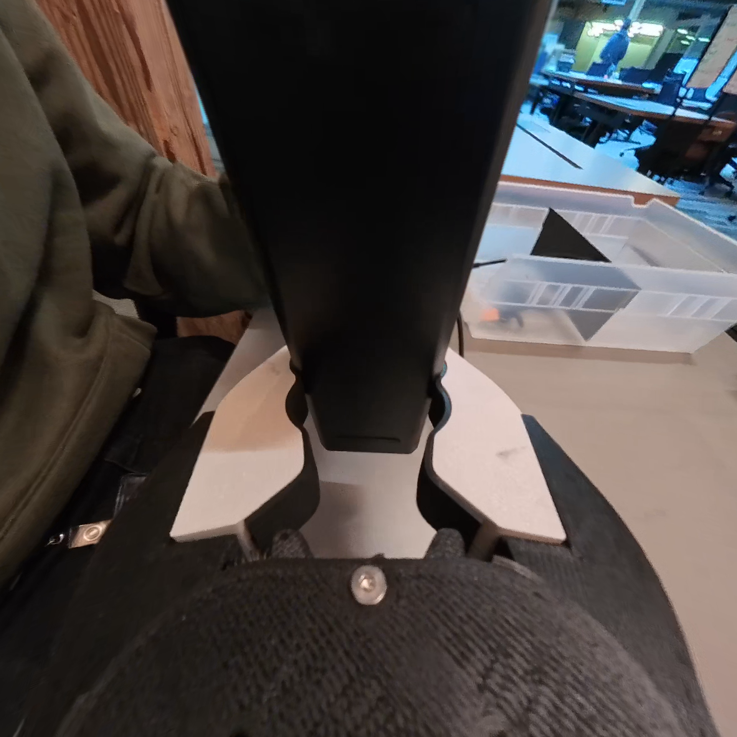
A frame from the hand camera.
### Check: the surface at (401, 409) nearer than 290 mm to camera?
Yes.

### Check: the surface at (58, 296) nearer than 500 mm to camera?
Yes.

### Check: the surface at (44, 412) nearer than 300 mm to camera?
Yes.

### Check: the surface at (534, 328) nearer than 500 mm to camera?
Yes.

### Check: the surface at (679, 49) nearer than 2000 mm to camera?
No.

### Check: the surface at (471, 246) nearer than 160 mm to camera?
Yes.

